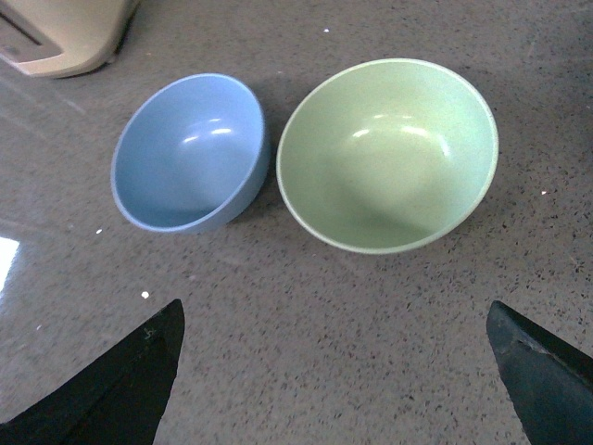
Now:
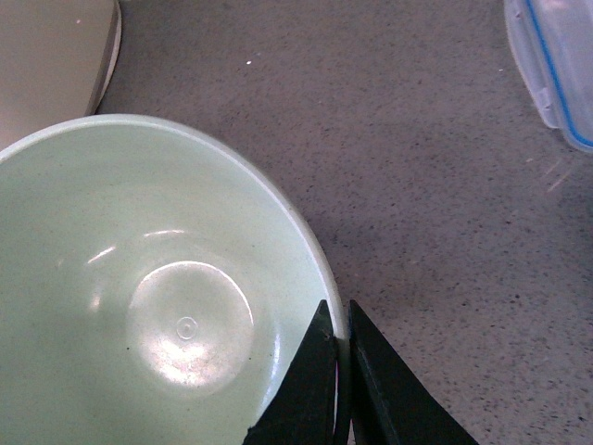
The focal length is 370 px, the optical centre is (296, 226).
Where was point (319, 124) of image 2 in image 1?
out of view
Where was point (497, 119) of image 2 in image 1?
out of view
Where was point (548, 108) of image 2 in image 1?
out of view
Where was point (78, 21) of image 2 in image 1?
out of view
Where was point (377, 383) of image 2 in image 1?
on the gripper
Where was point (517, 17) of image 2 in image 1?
out of view
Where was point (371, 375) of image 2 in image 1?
on the gripper
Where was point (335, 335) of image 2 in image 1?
on the gripper
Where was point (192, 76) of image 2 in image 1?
out of view
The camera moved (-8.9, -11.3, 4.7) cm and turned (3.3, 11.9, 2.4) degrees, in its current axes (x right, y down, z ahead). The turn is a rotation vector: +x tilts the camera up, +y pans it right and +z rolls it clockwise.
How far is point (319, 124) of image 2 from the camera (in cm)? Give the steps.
In image 1: out of view, so can't triangulate
Depth ≈ 31.9 cm
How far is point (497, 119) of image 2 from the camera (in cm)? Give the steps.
In image 1: out of view, so can't triangulate
Depth ≈ 29.7 cm
